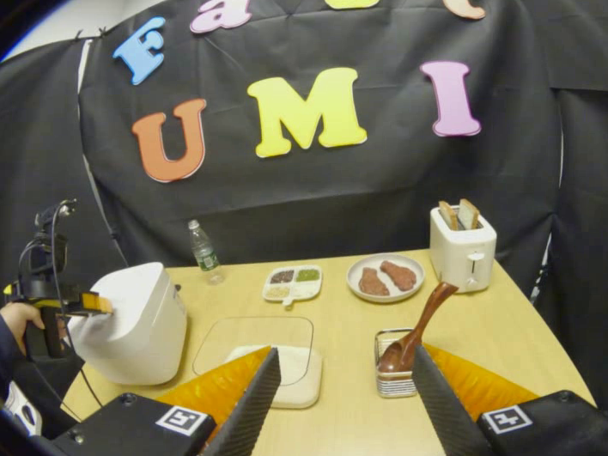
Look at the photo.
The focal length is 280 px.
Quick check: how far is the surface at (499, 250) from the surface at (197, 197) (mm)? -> That's roughly 1167 millimetres.
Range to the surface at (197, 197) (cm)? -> Estimated at 92.9 centimetres.
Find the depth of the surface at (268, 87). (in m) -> Looks like 0.795 metres.
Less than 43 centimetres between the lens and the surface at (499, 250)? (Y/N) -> N.
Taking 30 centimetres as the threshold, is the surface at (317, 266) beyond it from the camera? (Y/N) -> Y.
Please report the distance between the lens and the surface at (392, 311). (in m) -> Close to 0.581 metres.
